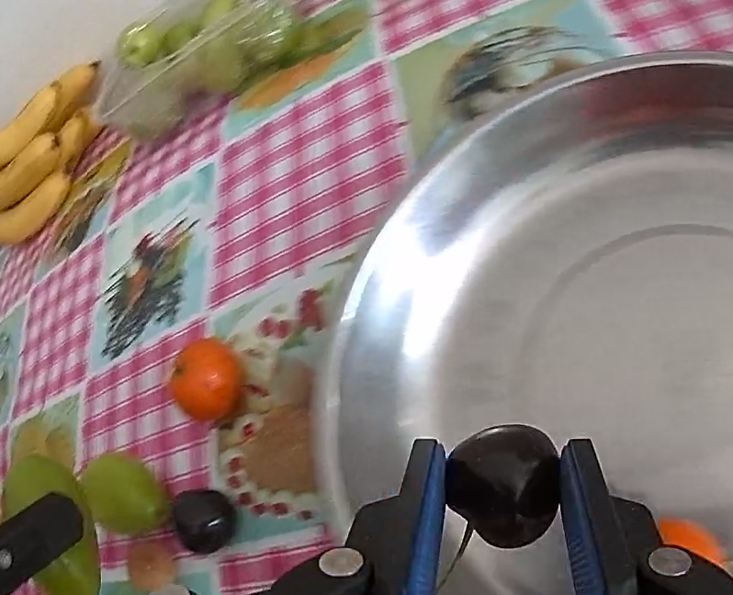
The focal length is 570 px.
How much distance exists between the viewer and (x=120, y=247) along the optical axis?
14.86 inches

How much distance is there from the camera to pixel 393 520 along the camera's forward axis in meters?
0.091

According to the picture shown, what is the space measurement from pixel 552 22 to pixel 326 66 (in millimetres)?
143

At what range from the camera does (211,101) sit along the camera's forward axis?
397 mm

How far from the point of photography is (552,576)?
15.0 cm

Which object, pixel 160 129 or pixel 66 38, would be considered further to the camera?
pixel 66 38

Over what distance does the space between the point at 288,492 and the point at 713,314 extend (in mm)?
173

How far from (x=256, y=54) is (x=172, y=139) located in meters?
0.102

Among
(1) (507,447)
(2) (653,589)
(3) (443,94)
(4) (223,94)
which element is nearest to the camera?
(2) (653,589)

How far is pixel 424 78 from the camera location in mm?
284

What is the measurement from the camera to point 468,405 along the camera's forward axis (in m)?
0.191

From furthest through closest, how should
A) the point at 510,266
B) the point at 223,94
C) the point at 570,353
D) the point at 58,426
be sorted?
the point at 223,94 → the point at 58,426 → the point at 510,266 → the point at 570,353

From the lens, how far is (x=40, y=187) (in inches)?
18.94

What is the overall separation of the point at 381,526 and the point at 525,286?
13.0 cm

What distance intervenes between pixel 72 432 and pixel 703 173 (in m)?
0.373

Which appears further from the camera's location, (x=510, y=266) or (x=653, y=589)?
(x=510, y=266)

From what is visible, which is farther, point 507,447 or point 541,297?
point 541,297

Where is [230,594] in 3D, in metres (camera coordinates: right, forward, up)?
(-0.064, 0.212, -0.123)

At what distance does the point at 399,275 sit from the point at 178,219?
7.94 inches

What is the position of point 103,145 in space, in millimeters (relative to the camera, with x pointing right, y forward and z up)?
(-269, 506, 148)

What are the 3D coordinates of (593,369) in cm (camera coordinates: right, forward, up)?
(7.4, 17.4, -2.4)

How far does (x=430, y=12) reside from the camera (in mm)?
308

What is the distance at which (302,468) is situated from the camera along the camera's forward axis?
0.219 m
